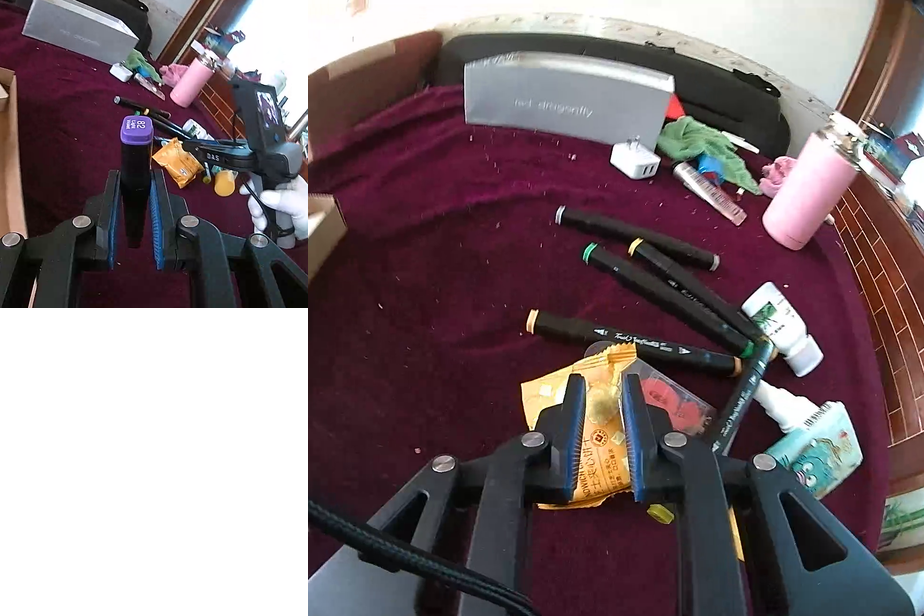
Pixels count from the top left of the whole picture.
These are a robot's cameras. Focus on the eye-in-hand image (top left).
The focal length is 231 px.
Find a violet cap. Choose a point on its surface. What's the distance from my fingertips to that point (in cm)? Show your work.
Where the fingertips would meet: at (132, 180), depth ≈ 13.1 cm
Violet cap: at (137, 131), depth ≈ 9.8 cm
Forward = object depth - fingertip depth = 9.8 - 13.1 = -3.3 cm
Right of the fingertips ≈ 0.2 cm
Down from the fingertips ≈ -3.0 cm
Total distance = √(forward² + right² + down²) = √((-3.3)² + 0.2² + (-3.0)²) = 4.5 cm
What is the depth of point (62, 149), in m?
0.284
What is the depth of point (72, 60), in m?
0.503
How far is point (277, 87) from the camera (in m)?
1.123
